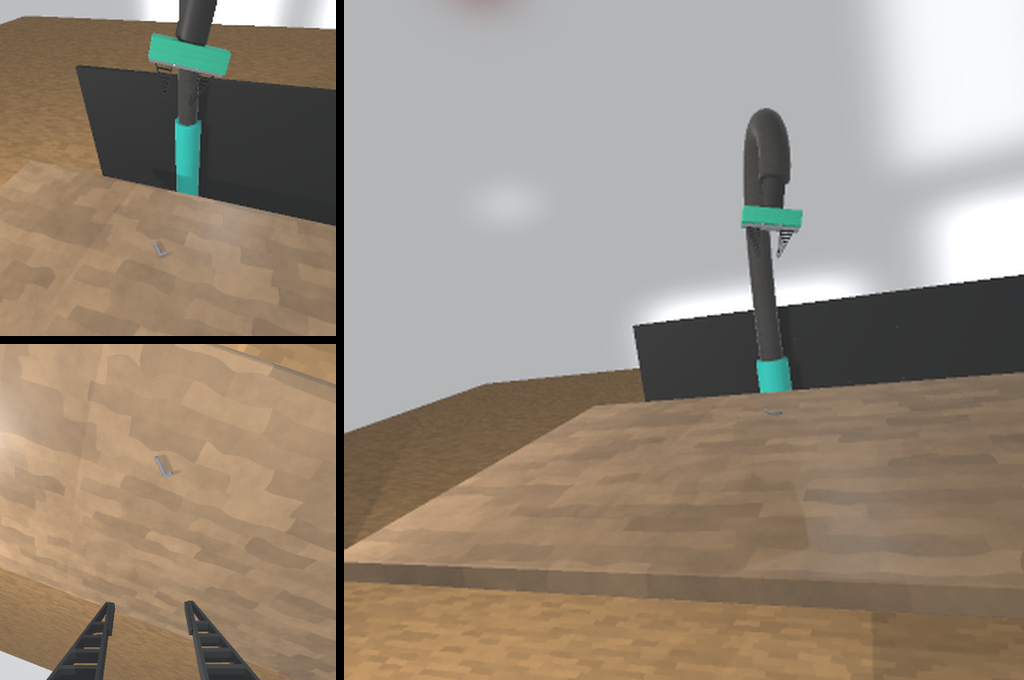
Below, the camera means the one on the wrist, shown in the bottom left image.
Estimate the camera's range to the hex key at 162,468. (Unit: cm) 41.6 centimeters from the camera.
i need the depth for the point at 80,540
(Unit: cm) It's about 57.9 centimeters away.
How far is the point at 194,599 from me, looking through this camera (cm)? Somewhere near 64.7 centimeters.
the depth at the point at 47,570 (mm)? Roughly 691 millimeters from the viewpoint.
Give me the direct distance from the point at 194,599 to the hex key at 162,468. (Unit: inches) The distance is about 15.2 inches.
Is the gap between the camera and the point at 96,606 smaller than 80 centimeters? No
